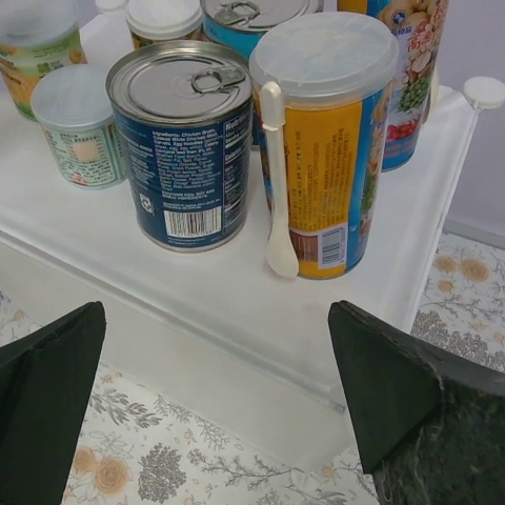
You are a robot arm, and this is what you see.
**wondering how long the Progresso tin at (x=181, y=94) is
Roughly is fine. Use a full sentence.**
The estimate for the length of the Progresso tin at (x=181, y=94) is 13 cm.

**the Progresso tin at (x=181, y=94), width
Roughly is fine. Use a full sentence.**
To fit around the Progresso tin at (x=181, y=94), the fingers should spread 7 cm.

**Is the short can at (x=69, y=100) nearer to the camera than the tall can at (x=416, y=21), or the other way round? Use a full sentence.**
Between the short can at (x=69, y=100) and the tall can at (x=416, y=21), the nearer to the camera turns out to be the tall can.

